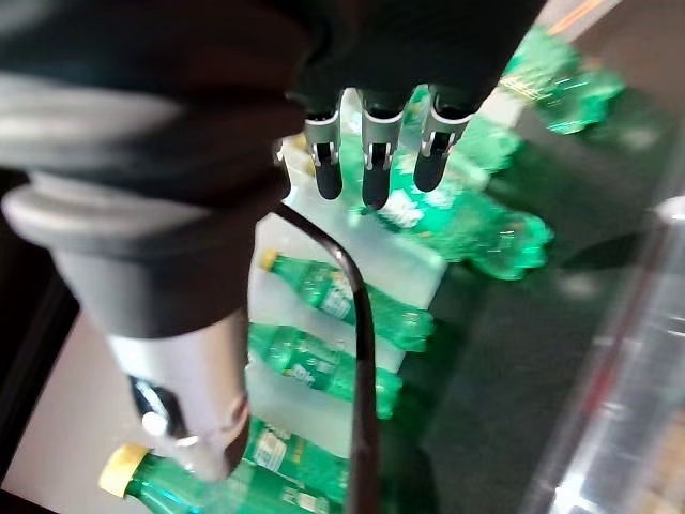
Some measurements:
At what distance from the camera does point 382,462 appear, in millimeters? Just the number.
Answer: 336
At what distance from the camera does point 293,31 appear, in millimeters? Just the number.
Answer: 52
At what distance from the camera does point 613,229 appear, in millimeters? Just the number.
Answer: 219
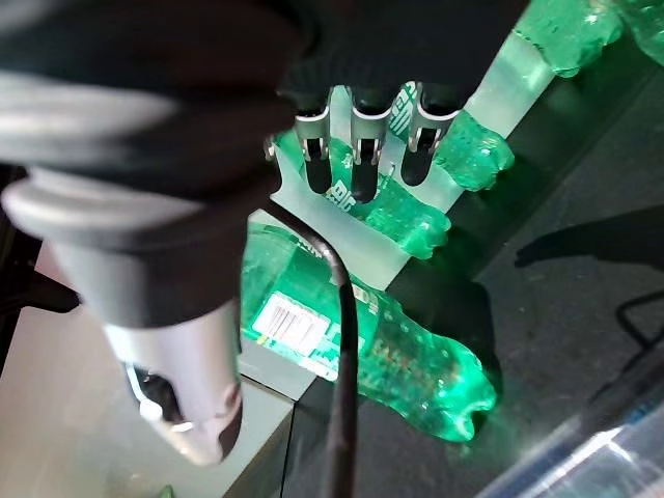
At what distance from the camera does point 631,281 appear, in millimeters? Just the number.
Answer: 167
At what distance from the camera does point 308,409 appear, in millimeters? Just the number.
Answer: 422
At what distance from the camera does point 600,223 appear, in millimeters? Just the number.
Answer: 198
